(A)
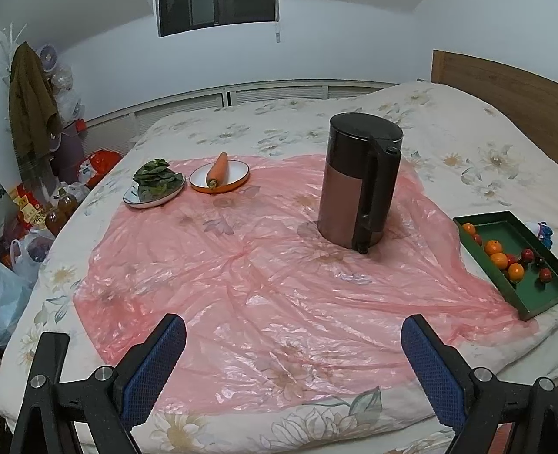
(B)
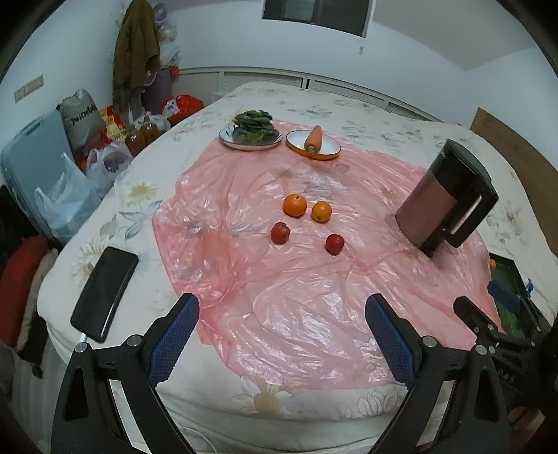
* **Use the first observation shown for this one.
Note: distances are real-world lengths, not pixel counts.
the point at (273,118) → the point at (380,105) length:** 0.566 metres
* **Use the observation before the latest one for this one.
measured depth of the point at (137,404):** 0.062 metres
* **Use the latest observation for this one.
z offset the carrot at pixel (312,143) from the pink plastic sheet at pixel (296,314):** 0.282 metres
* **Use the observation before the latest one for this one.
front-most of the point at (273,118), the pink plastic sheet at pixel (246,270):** The pink plastic sheet at pixel (246,270)
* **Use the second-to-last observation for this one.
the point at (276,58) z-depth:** 1.822 metres
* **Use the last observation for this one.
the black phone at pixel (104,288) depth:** 0.247 metres
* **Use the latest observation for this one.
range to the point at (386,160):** 0.641 metres
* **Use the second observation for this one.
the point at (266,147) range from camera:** 0.550 metres
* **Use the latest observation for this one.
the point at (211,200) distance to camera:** 0.394 metres
